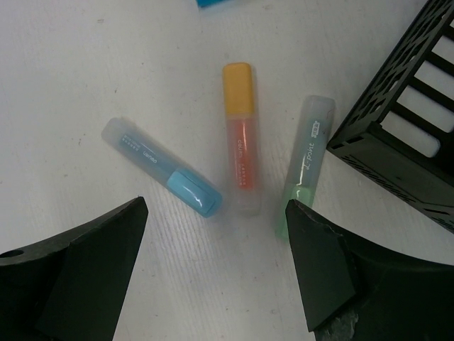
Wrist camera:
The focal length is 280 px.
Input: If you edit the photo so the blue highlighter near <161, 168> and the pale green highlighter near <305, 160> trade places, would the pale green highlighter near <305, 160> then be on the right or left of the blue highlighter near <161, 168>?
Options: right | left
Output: left
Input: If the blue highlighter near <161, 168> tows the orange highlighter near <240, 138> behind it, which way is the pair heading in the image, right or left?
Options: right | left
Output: left
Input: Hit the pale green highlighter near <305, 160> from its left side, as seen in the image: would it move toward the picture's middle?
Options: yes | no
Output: no
